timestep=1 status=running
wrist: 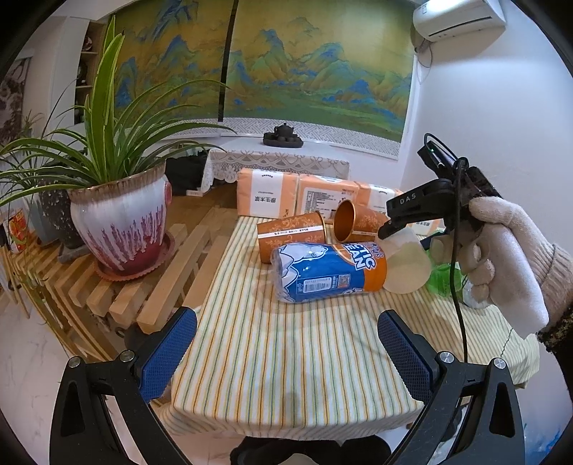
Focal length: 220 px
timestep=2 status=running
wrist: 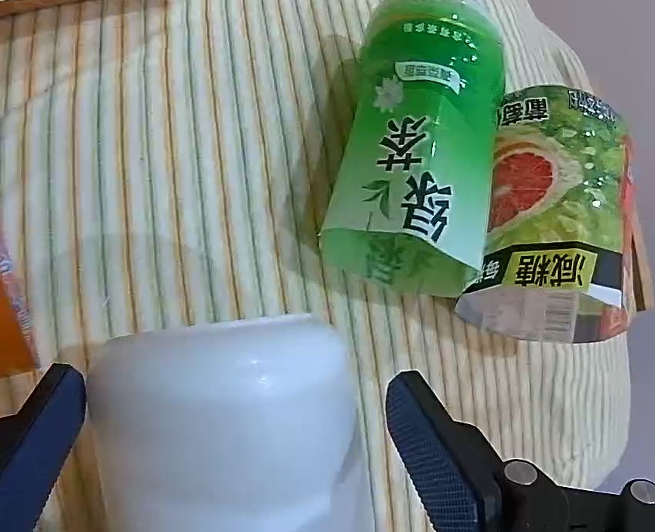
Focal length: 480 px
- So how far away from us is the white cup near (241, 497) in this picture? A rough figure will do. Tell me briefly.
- I'd estimate 9 cm.
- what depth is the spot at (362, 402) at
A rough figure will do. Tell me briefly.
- Looks like 19 cm.
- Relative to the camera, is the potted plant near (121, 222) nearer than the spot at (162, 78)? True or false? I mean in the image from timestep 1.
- true
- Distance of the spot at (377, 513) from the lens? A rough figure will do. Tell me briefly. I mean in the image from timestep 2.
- The depth is 19 cm.
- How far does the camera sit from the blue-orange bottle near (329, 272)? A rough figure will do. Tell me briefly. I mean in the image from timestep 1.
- I'd say 22 cm.
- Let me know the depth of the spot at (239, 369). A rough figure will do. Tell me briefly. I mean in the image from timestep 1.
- The camera is 17 cm from the spot at (239, 369).
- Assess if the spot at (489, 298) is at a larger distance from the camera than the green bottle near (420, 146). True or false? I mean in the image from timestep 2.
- true
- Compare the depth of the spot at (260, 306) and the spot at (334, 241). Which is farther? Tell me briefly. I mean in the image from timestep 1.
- The spot at (334, 241), it's more distant.
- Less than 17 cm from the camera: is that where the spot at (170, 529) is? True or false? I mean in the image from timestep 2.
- true
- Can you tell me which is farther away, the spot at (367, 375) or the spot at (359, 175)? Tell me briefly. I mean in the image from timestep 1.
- I think the spot at (359, 175).
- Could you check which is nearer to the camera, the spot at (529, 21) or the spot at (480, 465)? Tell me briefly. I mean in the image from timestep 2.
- Should be the spot at (480, 465).
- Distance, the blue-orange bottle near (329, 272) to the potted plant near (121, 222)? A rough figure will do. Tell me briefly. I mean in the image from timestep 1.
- approx 24 cm
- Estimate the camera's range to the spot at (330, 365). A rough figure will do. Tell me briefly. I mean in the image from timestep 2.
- 11 cm, roughly.
